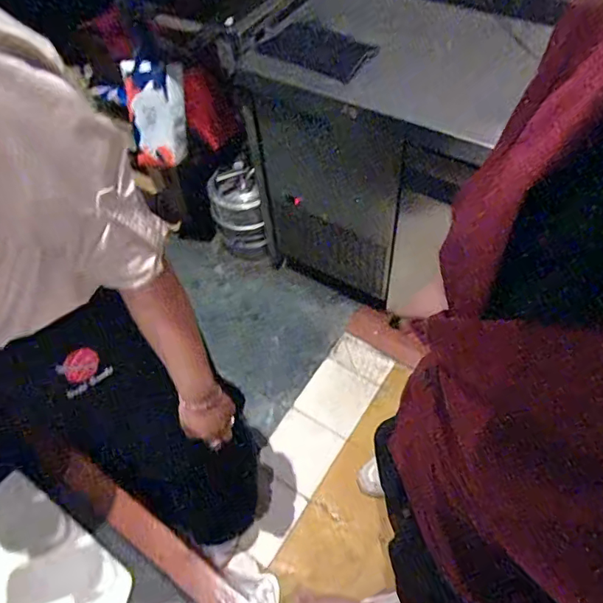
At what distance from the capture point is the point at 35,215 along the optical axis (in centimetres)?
46.9

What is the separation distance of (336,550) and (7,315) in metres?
1.084

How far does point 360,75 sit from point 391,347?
2.911 ft

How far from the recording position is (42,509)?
734 mm

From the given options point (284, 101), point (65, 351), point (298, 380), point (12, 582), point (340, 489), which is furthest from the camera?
point (298, 380)

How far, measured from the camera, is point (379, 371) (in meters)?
1.618

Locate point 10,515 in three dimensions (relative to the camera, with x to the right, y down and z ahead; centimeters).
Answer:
(-42.5, 31.3, 73.0)

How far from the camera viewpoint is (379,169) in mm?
1236

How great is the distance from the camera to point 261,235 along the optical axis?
1.811 meters

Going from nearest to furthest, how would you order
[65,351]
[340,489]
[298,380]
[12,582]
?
[65,351], [12,582], [340,489], [298,380]

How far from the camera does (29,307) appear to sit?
0.548m

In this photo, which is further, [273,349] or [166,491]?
[273,349]

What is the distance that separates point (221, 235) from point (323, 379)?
0.707m

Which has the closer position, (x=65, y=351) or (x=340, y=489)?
(x=65, y=351)

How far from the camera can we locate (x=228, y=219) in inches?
67.96

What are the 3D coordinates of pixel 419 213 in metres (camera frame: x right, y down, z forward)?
(0.303, -0.227, 1.290)

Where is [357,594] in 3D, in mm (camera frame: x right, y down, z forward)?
(140, 740, 1261)

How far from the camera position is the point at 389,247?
4.710 feet

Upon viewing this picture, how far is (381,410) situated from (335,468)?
228 millimetres

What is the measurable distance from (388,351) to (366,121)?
31.85 inches

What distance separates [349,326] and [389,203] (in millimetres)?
547

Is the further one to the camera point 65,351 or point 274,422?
point 274,422

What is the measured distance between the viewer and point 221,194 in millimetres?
1721
